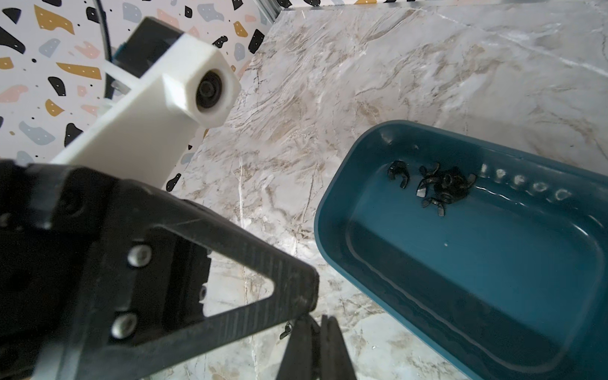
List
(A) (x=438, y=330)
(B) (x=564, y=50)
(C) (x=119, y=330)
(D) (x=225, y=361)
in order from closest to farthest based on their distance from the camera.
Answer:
(C) (x=119, y=330) < (A) (x=438, y=330) < (B) (x=564, y=50) < (D) (x=225, y=361)

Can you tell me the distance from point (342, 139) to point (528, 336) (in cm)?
29.0

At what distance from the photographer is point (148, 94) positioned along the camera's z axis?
10.8 centimetres

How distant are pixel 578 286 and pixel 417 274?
125mm

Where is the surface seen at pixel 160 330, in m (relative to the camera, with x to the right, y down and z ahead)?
(-0.049, 0.045, 0.089)

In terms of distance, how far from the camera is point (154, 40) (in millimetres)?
114

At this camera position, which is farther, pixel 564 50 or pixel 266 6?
pixel 266 6

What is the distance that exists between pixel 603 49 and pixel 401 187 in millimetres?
241

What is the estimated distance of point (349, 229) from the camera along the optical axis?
0.31 m

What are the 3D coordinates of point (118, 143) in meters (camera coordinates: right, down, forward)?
(-0.075, -0.018, 0.106)

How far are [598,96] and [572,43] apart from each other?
2.76 inches

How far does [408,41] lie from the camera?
1.242 ft

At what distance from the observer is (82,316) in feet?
0.26

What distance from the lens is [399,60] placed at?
1.232ft

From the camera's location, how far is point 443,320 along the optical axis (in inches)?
9.30

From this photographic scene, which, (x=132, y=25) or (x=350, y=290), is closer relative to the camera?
(x=350, y=290)

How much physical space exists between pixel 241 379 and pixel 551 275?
1.181 ft

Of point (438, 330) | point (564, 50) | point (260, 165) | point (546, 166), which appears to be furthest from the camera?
point (260, 165)

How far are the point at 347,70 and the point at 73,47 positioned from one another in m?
0.48

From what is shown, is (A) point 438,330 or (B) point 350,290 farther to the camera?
(B) point 350,290

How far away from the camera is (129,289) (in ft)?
0.27

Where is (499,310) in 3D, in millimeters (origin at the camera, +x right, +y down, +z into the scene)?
(177, 101, 217)

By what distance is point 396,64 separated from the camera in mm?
375
